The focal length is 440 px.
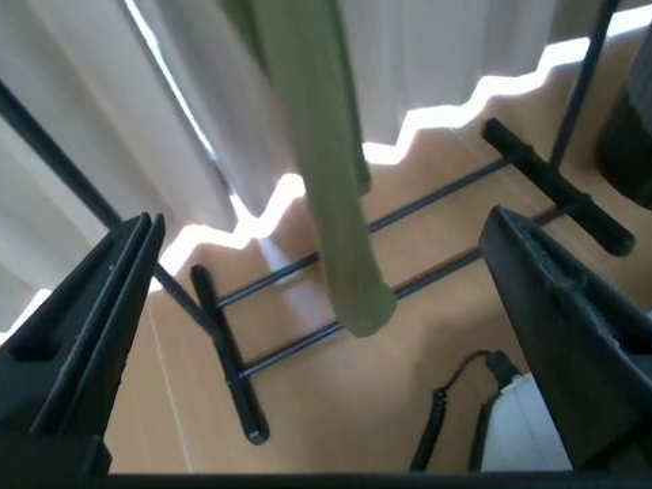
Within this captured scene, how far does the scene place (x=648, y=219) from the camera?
0.868 m

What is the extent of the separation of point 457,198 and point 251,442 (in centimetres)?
60.5

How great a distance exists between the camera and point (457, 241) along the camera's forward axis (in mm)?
873

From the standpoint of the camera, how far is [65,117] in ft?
1.973

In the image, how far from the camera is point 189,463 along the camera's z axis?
0.731m

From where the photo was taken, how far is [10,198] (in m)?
0.638

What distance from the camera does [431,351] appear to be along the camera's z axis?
77.8 centimetres

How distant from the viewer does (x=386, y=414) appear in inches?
28.82

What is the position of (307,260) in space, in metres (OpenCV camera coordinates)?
(-0.040, 0.030, 0.899)

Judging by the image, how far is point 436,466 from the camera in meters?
0.691

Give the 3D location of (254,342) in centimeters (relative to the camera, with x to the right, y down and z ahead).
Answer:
(-13.7, 18.5, 82.8)

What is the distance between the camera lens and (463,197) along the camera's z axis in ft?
3.023

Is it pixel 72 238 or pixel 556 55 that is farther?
pixel 556 55

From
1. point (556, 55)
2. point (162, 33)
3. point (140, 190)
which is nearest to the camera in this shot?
point (162, 33)

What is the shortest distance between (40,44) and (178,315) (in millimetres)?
544

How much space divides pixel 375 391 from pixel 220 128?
0.520 metres

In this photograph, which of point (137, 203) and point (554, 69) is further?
point (554, 69)

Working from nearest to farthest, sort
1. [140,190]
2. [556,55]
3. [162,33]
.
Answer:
[162,33]
[140,190]
[556,55]

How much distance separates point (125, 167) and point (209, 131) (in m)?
0.152

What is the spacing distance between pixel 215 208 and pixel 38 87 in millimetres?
386

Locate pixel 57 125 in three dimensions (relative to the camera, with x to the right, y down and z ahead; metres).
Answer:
(-0.390, -0.174, 0.606)

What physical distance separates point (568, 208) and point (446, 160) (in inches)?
9.88
